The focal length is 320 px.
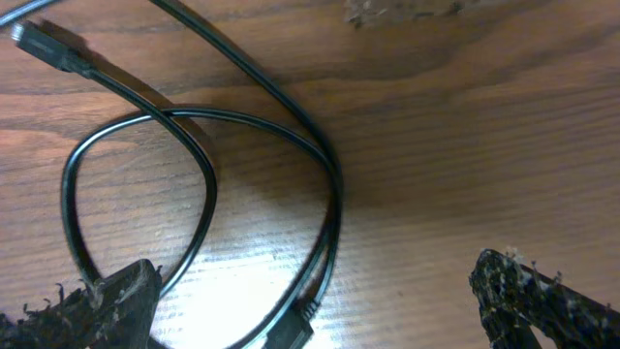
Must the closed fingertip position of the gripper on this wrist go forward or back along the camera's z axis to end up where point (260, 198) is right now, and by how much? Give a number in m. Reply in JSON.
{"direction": "forward", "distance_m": 0.044}

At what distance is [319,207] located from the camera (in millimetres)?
140

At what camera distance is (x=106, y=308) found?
0.236 ft

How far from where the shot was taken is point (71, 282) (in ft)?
0.453

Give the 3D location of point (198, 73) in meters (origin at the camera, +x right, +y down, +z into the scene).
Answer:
(-0.047, -0.043, 0.135)

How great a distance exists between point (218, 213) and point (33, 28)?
107 mm

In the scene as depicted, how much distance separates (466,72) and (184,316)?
0.167 metres

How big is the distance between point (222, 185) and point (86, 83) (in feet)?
0.237

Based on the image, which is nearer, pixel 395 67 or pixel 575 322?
pixel 575 322

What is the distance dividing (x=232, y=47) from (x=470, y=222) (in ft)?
0.431

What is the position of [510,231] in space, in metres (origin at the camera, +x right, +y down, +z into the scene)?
(0.094, 0.027, 0.144)

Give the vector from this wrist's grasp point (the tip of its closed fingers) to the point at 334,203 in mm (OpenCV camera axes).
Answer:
(12, -22, 43)

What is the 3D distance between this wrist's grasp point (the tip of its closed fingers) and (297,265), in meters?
0.047

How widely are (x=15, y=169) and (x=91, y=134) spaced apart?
1.43 inches

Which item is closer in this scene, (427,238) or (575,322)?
(575,322)

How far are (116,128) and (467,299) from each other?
0.573ft

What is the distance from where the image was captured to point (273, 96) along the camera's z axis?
0.446ft

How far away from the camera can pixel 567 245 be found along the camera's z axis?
0.145 metres

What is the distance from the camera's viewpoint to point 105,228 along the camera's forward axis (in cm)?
13.7

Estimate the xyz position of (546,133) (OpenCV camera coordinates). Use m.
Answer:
(0.109, -0.018, 0.142)

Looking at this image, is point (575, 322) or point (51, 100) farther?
point (51, 100)

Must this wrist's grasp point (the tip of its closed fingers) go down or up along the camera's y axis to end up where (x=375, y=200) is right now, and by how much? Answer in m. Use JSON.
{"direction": "up", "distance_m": 0.023}

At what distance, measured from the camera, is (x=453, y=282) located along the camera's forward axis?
0.144 meters

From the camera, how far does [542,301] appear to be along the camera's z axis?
6.6cm

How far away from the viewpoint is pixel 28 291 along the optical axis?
13.8 cm
